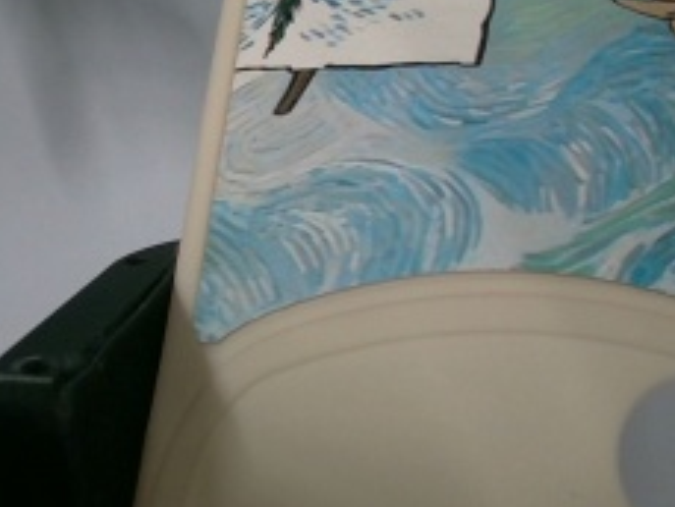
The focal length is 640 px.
How far is the spot at pixel [254, 473] from where the picture was taken, in millimetres? Tell me briefly.

I'd say 67 mm.

Of the spot at pixel [393, 222] and the spot at pixel [89, 75], is the latter farther from the camera? Yes or no?

yes

i need the depth for the spot at pixel [593, 137]
Answer in millimetres. Tell me briefly.

69 mm.

What distance is the spot at pixel [219, 470] from the camera at, in millimetres? Tell me briefly.

That's 68 mm.

